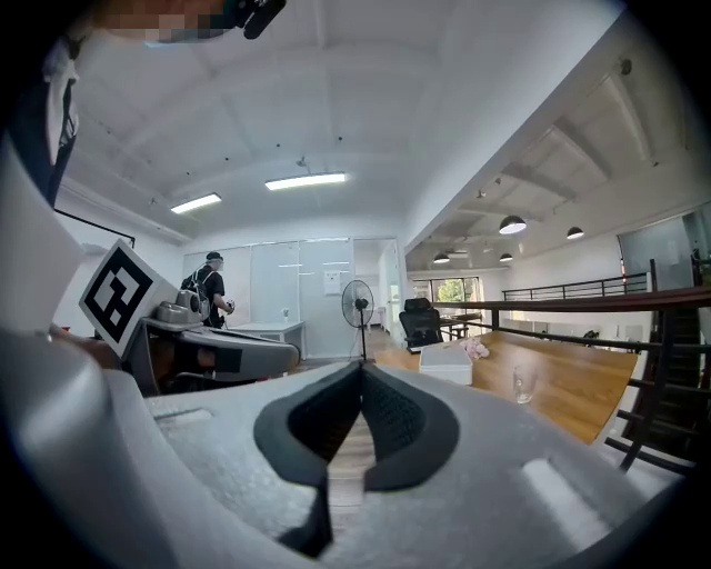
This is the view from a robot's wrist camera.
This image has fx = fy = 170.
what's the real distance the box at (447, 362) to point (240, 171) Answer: 14.2 feet
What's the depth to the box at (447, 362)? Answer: 1.8 feet
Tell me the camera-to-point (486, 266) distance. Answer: 16.9 feet
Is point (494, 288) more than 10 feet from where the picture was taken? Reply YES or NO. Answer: YES
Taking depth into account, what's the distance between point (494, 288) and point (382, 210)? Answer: 16.6 feet
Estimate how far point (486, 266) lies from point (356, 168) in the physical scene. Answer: 17.7 feet
